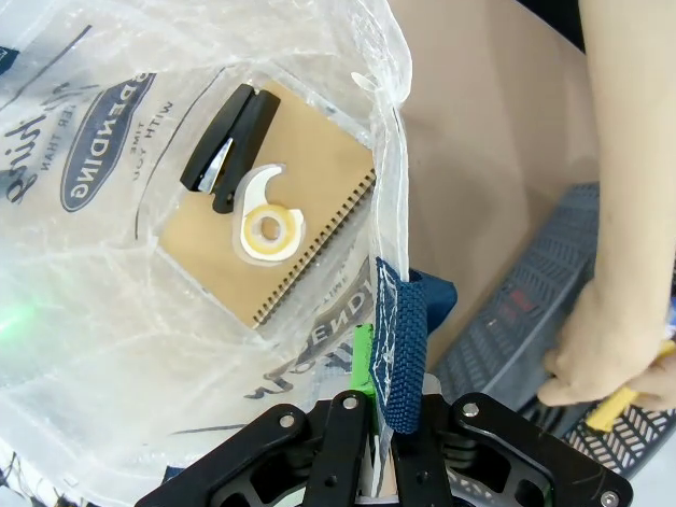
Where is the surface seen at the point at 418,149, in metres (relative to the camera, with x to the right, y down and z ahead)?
(0.077, -0.101, 0.362)

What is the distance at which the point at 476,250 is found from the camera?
37.5cm

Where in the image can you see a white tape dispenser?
(268, 216)

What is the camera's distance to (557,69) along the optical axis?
33.0cm

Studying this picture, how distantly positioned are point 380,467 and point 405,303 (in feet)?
0.143

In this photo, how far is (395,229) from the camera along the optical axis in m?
0.107

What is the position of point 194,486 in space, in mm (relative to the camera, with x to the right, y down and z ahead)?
(-33, 53, 75)

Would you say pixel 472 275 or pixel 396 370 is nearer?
pixel 396 370

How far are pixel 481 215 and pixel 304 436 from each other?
323mm

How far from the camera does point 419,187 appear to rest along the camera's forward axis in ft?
1.211

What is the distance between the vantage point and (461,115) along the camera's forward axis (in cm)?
35.2

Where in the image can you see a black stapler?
[231,137]

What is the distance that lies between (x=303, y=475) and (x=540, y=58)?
1.356ft

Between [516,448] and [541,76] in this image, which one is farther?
[541,76]

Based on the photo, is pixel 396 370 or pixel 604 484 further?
pixel 396 370

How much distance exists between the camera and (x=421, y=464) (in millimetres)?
79

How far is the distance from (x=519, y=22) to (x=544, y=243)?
230 millimetres

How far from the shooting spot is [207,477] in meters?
0.078

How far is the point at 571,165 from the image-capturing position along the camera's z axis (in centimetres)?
34.8

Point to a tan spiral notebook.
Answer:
(307, 201)
